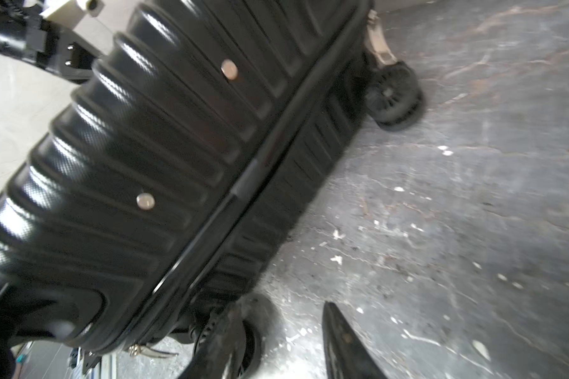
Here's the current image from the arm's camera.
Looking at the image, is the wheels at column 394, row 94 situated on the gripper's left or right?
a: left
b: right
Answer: b
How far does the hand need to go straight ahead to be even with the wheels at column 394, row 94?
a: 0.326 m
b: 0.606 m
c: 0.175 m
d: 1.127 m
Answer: c
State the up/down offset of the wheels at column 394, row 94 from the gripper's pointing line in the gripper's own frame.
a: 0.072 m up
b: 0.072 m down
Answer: a
